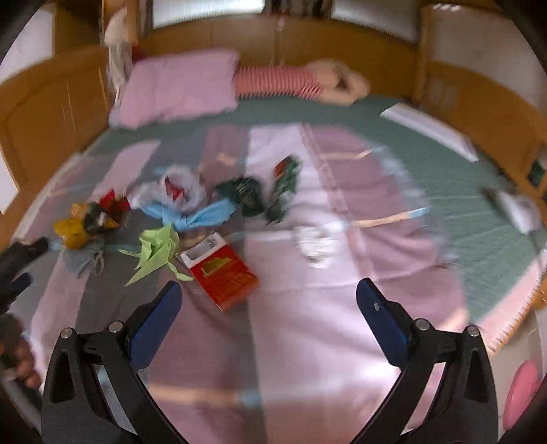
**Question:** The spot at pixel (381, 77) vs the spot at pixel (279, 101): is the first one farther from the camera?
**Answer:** yes

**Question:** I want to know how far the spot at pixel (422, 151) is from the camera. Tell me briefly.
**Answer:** About 526mm.

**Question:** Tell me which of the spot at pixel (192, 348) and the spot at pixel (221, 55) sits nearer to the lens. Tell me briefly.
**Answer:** The spot at pixel (192, 348), by the look of it.

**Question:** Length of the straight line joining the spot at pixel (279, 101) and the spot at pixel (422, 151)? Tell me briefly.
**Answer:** roughly 595mm

